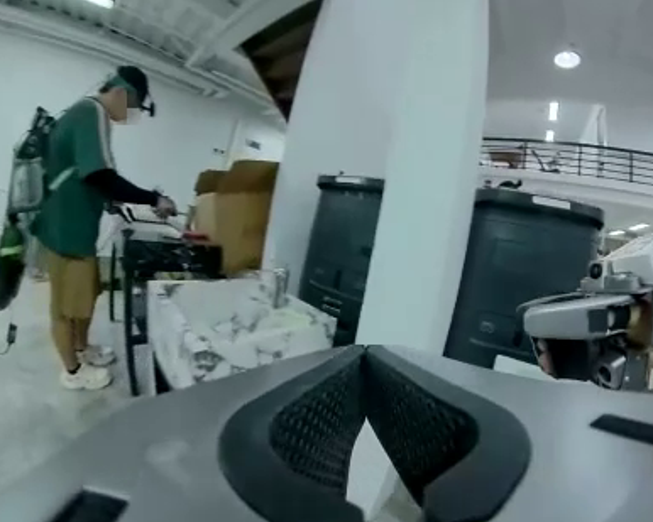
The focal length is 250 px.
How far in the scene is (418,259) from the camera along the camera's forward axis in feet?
2.10

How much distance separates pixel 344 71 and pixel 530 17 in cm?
565.2

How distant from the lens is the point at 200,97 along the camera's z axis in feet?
10.18

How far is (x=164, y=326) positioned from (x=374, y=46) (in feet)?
5.16

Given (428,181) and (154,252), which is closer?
(428,181)

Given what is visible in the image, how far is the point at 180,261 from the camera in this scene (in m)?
1.25

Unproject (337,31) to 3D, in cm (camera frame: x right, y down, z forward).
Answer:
(2.9, -136.8, 116.6)

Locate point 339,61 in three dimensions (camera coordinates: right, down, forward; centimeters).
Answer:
(4.6, -112.3, 118.3)

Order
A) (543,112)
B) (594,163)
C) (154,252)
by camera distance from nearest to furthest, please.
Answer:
(154,252) < (594,163) < (543,112)

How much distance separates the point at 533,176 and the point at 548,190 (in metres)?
0.50

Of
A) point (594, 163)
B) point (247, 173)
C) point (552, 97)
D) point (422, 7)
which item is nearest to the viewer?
point (422, 7)

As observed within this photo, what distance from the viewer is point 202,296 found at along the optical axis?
93.7cm

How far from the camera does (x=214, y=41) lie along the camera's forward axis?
6.297ft

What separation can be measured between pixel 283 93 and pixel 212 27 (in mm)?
1074

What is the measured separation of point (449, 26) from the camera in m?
0.52

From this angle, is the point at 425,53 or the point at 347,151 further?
the point at 347,151

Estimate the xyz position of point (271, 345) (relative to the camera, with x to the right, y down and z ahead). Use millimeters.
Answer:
(-143, 220, 662)

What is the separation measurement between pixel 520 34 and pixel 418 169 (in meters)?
6.53

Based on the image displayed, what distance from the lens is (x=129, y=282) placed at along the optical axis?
1088 millimetres

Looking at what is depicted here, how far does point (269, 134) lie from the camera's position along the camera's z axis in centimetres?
409.3

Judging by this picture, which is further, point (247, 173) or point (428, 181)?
point (247, 173)

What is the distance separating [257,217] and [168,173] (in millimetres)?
2633

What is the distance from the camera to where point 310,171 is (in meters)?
1.32
